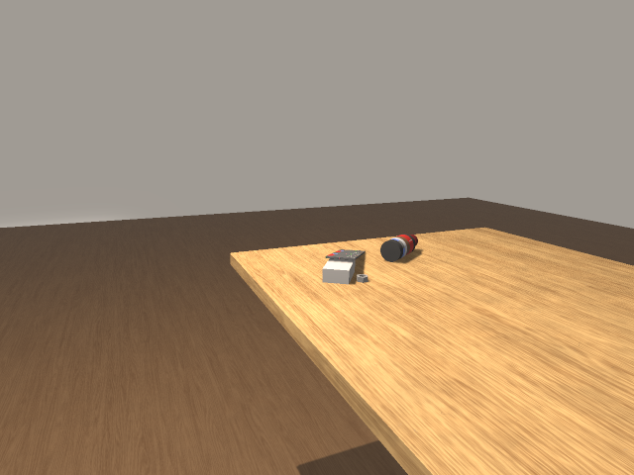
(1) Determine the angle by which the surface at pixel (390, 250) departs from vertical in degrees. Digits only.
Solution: 0
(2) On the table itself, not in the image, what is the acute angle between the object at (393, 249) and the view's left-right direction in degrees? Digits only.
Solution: 56
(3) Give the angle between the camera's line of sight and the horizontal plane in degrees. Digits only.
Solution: 13
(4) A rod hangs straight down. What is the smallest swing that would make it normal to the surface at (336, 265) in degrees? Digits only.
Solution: 2
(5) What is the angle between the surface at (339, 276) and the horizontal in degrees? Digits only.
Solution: 90
